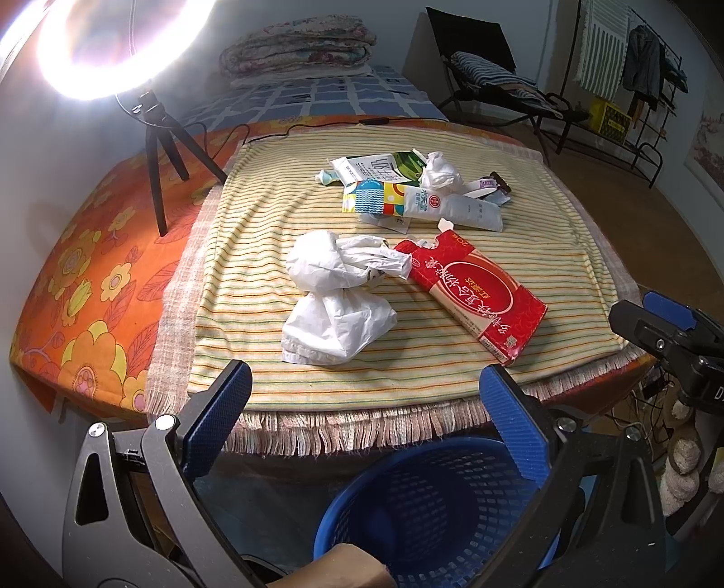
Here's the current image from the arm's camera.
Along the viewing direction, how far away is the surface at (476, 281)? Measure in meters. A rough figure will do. 0.25m.
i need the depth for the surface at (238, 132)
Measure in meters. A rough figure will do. 0.53m.
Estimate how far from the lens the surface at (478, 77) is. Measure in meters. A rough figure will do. 0.90m.
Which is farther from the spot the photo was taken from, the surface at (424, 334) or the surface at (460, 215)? The surface at (460, 215).
